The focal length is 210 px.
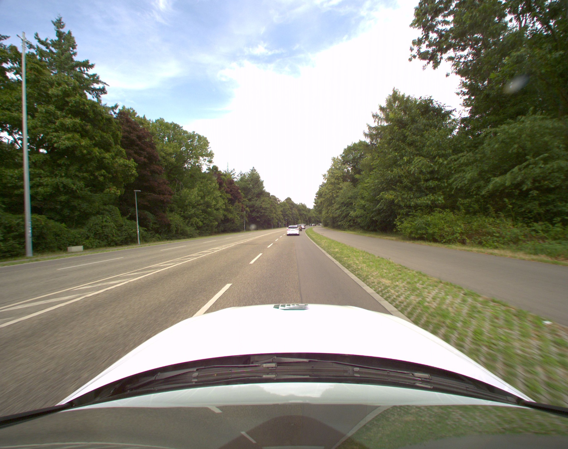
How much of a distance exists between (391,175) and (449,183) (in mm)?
3966

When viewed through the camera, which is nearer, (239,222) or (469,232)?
(469,232)

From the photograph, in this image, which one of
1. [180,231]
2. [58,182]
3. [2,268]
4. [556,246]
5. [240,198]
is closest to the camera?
[556,246]

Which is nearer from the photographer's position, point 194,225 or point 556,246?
point 556,246

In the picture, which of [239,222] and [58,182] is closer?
[58,182]

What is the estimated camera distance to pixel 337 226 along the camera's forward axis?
5374 centimetres

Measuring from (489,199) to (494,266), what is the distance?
9.04m

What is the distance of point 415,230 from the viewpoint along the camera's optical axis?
1394cm

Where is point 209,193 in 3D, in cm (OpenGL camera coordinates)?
(-1394, 524, -3777)

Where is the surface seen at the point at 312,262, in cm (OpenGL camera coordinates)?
(97, -153, -837)

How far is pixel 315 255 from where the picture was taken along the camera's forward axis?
10.3 m

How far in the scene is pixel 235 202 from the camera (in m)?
59.2

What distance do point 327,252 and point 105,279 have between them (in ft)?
30.0

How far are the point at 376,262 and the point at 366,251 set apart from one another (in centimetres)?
302

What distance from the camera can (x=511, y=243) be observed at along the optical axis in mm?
8650

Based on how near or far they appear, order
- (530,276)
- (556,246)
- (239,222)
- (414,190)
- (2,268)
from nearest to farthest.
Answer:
(530,276)
(556,246)
(2,268)
(414,190)
(239,222)

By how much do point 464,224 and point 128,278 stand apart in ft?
48.7

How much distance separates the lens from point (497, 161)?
1040 centimetres

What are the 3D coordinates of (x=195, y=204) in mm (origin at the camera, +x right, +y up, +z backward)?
(-14303, 2835, -32753)

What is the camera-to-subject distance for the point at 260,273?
260 inches

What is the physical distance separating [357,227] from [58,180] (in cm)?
3351

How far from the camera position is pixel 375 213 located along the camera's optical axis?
67.8 ft

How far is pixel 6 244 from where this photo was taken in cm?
1277
